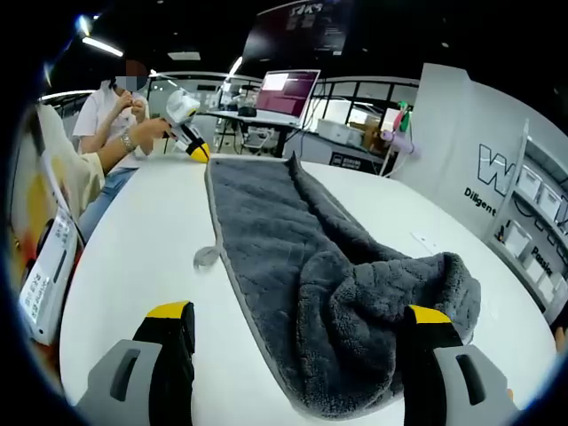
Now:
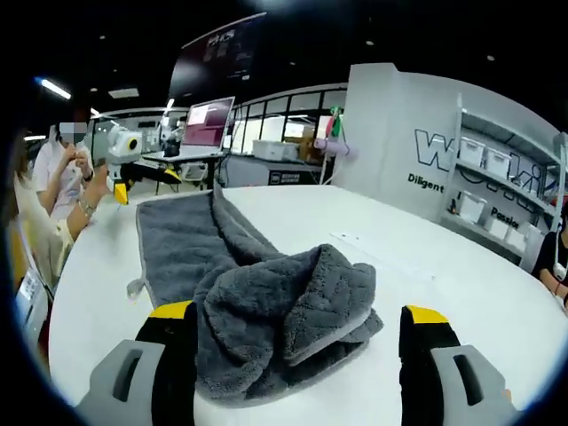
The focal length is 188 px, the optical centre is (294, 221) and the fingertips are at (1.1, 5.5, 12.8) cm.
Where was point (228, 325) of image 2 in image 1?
[357, 330]
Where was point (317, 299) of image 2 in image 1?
[451, 310]
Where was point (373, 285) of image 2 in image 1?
[480, 301]
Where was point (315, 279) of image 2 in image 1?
[451, 288]
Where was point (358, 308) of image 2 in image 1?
[473, 322]
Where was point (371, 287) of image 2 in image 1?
[478, 304]
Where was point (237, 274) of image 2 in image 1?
[377, 271]
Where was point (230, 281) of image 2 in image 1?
[369, 278]
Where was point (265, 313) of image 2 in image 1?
[392, 318]
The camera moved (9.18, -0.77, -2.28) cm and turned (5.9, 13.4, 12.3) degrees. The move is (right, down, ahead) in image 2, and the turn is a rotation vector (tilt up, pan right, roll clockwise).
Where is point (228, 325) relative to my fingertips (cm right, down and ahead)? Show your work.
In image 1: (357, 330)
Lens distortion: too large to triangulate
Depth ≈ 13.6 cm
Right of the camera ≈ -5.6 cm
Down from the camera ≈ 8.9 cm
From the fingertips = (right, down, depth) - fingertips = (-5.6, 8.9, 13.6) - (1.1, 5.5, 12.8) = (-6.7, 3.4, 0.8) cm
Between the fingers? no
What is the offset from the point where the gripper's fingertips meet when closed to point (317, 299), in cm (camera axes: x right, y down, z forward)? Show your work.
In image 1: (451, 310)
Lens distortion: too large to triangulate
Depth ≈ 13.8 cm
Right of the camera ≈ 1.8 cm
Down from the camera ≈ 6.2 cm
From the fingertips = (right, down, depth) - fingertips = (1.8, 6.2, 13.8) - (1.1, 5.5, 12.8) = (0.7, 0.7, 1.0) cm
Between the fingers? maybe
